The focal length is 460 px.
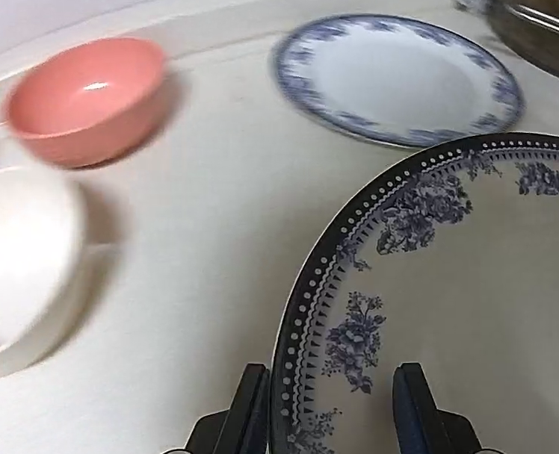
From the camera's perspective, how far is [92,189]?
293 mm

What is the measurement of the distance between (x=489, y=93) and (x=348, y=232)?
28.1 centimetres

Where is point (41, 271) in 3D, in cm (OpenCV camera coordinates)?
(-14.4, 2.4, 25.0)

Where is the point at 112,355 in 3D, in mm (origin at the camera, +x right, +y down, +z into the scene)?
(-86, 63, 216)

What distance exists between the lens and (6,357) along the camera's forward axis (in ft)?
0.572

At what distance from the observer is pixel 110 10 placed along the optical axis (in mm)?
349

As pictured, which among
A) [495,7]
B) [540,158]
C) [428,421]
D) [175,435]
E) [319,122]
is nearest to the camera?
[428,421]

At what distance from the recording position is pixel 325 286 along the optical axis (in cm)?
13.5

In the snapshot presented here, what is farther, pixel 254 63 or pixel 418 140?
pixel 254 63

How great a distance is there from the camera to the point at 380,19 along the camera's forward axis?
422 millimetres

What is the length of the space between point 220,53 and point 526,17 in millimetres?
277

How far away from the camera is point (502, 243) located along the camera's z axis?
15.8cm

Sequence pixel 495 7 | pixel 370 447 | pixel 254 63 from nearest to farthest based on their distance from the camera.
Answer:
pixel 370 447 < pixel 254 63 < pixel 495 7

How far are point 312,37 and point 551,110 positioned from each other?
0.228 m

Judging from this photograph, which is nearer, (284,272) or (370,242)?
(370,242)

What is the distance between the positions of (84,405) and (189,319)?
0.231 feet

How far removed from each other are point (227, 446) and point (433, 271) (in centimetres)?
9.4

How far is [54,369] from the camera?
8.30 inches

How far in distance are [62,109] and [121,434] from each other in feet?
0.814

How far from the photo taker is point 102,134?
0.266m

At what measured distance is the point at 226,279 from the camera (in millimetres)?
244

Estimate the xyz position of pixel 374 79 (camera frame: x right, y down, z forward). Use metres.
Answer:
(0.078, -0.125, 0.368)

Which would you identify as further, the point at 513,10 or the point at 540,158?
the point at 513,10
